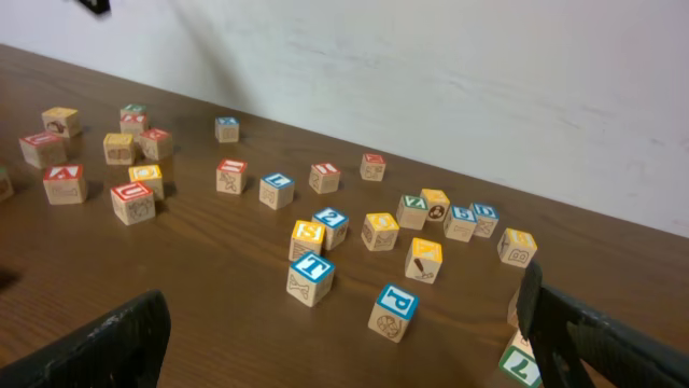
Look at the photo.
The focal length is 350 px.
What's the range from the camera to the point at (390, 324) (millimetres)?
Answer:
Approximately 287 millimetres.
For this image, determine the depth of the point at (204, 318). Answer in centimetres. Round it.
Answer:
Approximately 28 centimetres.
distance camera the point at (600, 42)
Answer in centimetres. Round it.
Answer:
Approximately 47 centimetres.
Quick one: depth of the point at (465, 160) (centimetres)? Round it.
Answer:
Approximately 60 centimetres.
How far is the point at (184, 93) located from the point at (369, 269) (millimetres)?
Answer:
Approximately 550 millimetres.
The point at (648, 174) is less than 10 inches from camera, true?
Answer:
No.
